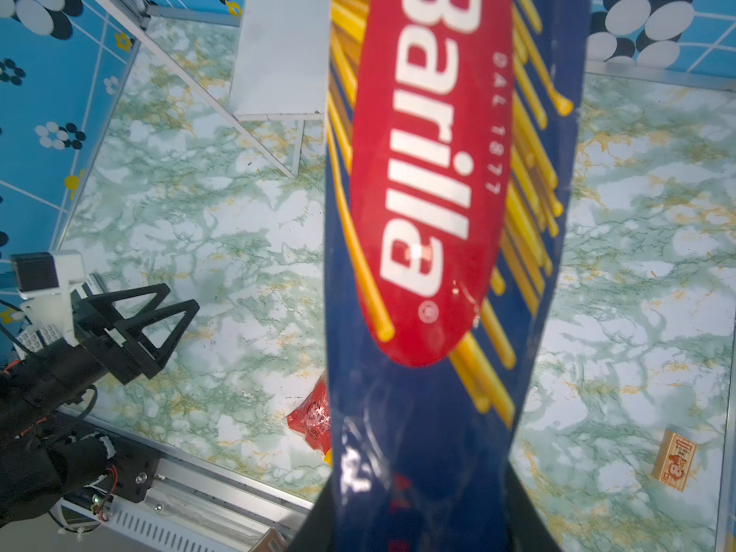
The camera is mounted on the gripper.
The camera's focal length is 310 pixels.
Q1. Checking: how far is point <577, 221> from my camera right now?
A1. 41.8 centimetres

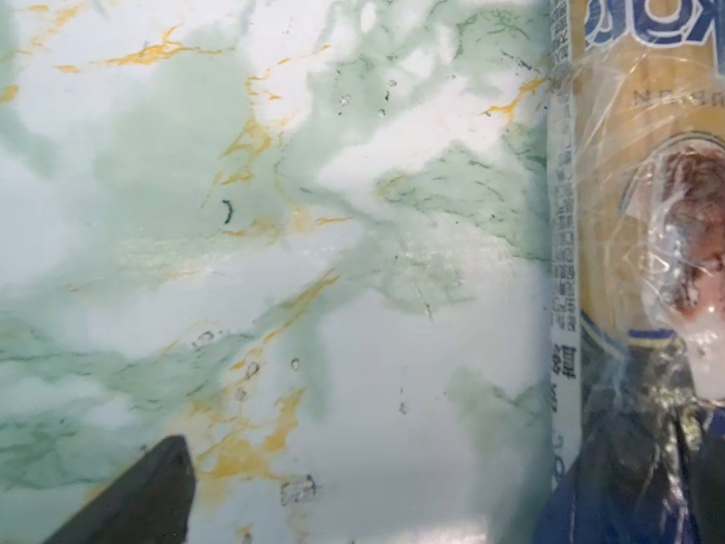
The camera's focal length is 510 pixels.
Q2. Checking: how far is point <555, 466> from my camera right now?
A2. 13.3 centimetres

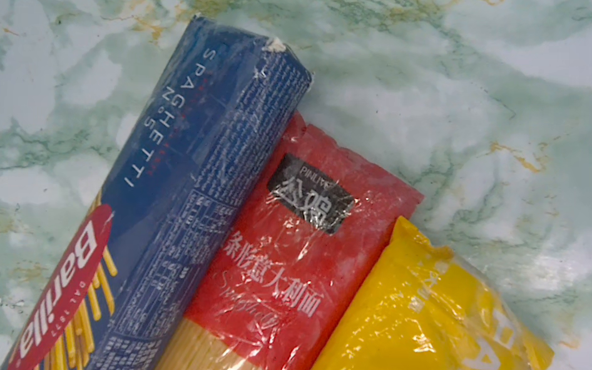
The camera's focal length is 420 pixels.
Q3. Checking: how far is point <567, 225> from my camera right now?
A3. 18.7 centimetres

